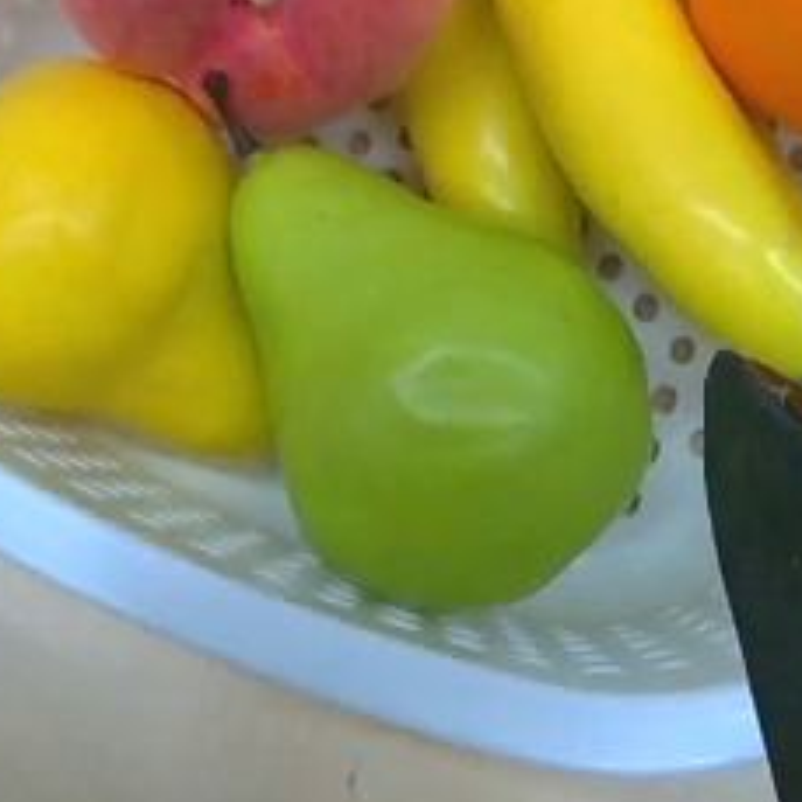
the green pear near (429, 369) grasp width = 6.4 cm.
